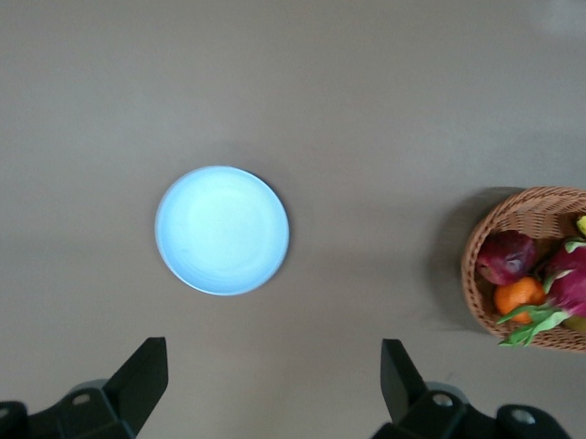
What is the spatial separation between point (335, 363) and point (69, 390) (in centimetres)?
45.0

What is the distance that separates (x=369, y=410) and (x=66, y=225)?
1.933ft

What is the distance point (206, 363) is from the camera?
0.607 metres

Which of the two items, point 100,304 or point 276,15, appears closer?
point 276,15

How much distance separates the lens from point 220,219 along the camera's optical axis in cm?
56.8

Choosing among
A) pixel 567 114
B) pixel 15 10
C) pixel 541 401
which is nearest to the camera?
pixel 15 10

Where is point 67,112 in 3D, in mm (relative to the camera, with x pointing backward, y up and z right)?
(-549, 162, -341)

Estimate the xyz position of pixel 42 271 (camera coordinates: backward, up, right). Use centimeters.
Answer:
(-58.1, -8.4, -40.1)

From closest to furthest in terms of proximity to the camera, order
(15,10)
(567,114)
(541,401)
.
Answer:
(15,10)
(567,114)
(541,401)

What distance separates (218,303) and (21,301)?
31.8 cm

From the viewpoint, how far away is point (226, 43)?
54.1 centimetres

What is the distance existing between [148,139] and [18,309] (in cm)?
35.2

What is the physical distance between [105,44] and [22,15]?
0.121 meters

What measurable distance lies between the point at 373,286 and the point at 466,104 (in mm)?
322

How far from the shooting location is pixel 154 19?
53.5cm

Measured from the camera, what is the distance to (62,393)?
609 mm

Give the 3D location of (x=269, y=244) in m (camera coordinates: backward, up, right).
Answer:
(-0.569, -0.039, -0.036)

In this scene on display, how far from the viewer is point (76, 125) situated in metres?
0.552

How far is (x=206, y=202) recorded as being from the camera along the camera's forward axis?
1.849 ft

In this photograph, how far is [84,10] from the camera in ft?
1.744

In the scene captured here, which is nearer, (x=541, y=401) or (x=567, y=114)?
(x=567, y=114)

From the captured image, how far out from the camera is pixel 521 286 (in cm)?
52.9
